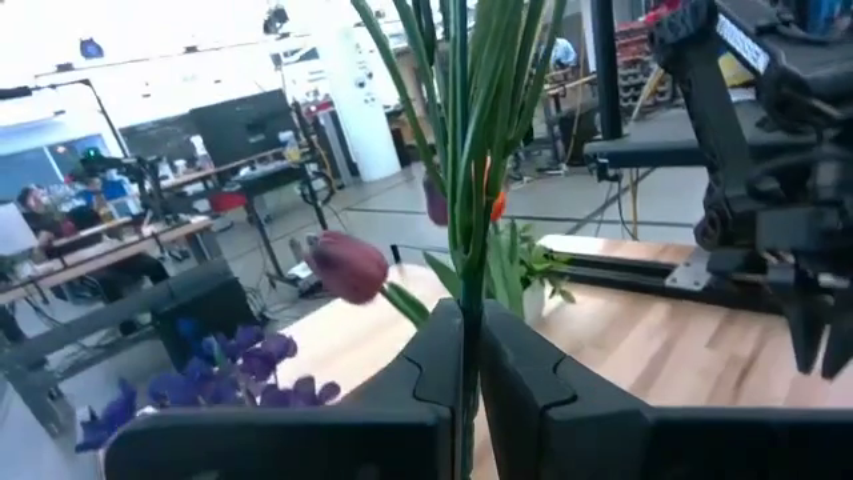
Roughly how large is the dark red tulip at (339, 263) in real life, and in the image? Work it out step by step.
Actual size ≈ 4.6 cm
Endpoints: (310, 249), (382, 285)
Apparent size = √((382 − 310)² + (285 − 249)²) = 80 px
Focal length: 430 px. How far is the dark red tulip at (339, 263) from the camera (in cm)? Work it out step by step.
Distance = focal length × actual size ÷ apparent size = 430 × 4.6 ÷ 80 = 24.7 cm
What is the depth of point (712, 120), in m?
0.542
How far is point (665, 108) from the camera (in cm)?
112.8
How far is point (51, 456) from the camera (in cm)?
211.2
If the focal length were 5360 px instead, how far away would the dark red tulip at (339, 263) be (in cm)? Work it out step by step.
Distance = focal length × actual size ÷ apparent size = 5360 × 4.6 ÷ 80 = 308.2 cm
